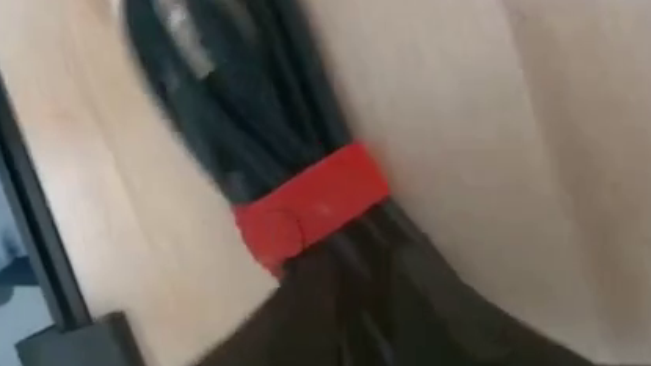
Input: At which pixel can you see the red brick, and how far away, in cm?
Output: Not visible
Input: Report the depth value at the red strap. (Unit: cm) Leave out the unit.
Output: 9.7
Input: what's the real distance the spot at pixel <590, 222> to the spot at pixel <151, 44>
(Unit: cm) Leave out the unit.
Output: 8.7
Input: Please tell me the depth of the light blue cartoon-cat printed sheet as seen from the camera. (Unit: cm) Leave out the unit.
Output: Not in view
